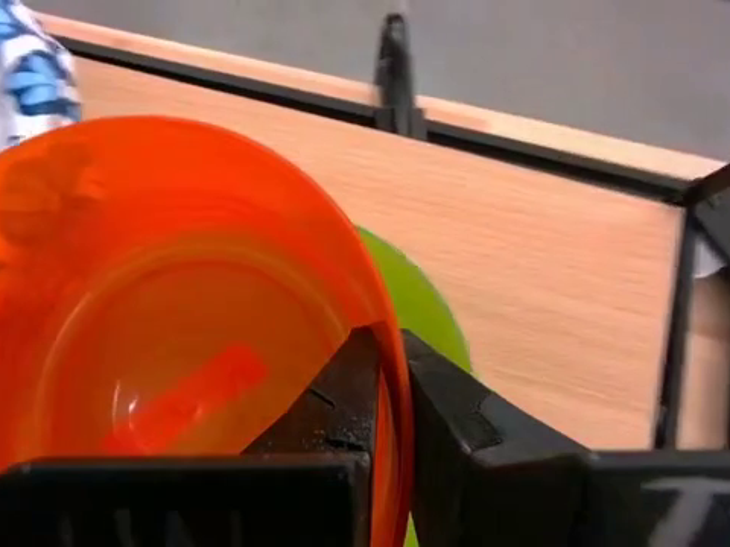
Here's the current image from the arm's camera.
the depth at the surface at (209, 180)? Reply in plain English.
Maybe 13.1 cm.
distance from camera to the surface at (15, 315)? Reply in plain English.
The surface at (15, 315) sits about 13.9 cm away.
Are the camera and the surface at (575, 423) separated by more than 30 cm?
no
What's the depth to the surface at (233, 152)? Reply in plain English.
About 12.4 cm from the camera.
